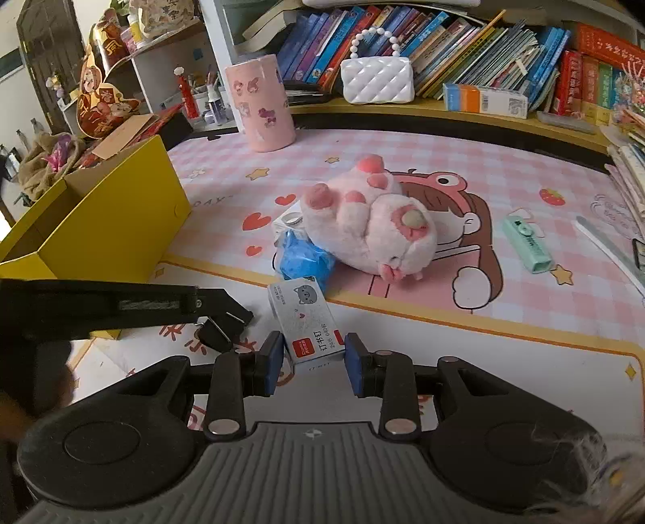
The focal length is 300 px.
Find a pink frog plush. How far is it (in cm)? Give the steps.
Pixel: (359, 217)
Edges: (330, 180), (412, 274)
Size in the image = √((412 − 330)² + (274 − 180)²) = 125 px
Actual size ≈ 9.5 cm
Depth = focal length × actual size ÷ size in the image = 300 × 9.5 ÷ 125 = 22.8 cm
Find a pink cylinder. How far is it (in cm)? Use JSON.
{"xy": [258, 95], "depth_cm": 42.2}
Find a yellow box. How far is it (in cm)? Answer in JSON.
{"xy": [108, 221], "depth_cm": 24.5}
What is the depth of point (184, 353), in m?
0.226
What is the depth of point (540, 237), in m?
0.240
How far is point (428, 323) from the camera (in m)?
0.207
